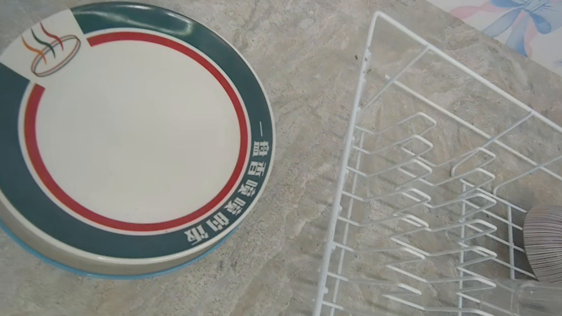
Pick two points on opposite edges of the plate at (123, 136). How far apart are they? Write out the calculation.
True span ~ 20.6 cm
Edge pixels: (97, 274), (151, 5)
Span in the image = sqrt((151 - 97)**2 + (274 - 5)**2) = 274 px
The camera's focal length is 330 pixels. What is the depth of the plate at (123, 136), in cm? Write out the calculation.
Distance = focal length * true span / span in the image = 330 * 20.6 / 274 = 24.8 cm
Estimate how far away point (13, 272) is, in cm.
23.2
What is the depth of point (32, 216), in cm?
20.3
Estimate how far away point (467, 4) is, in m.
0.527
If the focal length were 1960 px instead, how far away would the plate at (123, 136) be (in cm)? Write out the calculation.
Distance = focal length * true span / span in the image = 1960 * 20.6 / 274 = 147.4 cm
